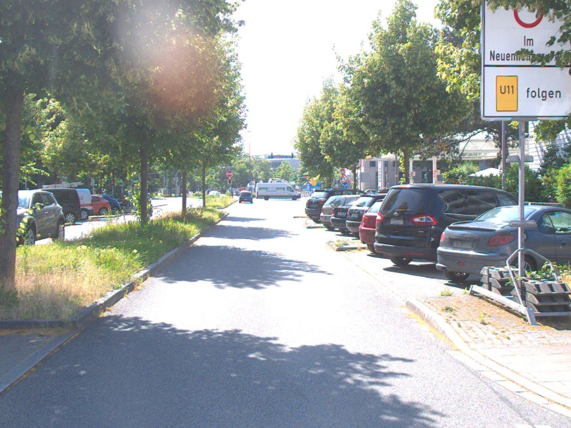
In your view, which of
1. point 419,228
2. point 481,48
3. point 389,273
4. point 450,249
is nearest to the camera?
point 481,48

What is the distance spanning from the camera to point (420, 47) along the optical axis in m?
18.4

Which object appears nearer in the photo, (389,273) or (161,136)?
(389,273)

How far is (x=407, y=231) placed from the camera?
43.8ft

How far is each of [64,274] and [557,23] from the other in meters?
7.01

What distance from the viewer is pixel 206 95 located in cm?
1911

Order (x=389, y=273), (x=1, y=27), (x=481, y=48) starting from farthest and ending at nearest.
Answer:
(x=389, y=273), (x=481, y=48), (x=1, y=27)

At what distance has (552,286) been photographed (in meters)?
7.93

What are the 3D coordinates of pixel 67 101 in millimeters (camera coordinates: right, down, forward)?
(-2853, -1397, 8764)

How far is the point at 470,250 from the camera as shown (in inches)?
433

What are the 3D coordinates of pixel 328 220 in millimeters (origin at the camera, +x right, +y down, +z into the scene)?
(1768, 237, 27574)

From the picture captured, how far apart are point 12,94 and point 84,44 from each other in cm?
157

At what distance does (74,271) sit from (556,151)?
32449 mm

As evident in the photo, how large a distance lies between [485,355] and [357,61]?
1478cm

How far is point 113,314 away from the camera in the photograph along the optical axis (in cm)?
802

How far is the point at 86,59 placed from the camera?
8.31 m

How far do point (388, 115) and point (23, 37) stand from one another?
13.1 metres

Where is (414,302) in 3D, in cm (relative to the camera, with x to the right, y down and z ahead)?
(172, 113, 896)

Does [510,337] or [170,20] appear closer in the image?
[510,337]

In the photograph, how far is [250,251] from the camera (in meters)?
16.5

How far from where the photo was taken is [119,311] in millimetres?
8207

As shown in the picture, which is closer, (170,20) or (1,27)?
(1,27)

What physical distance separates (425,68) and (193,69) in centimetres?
655
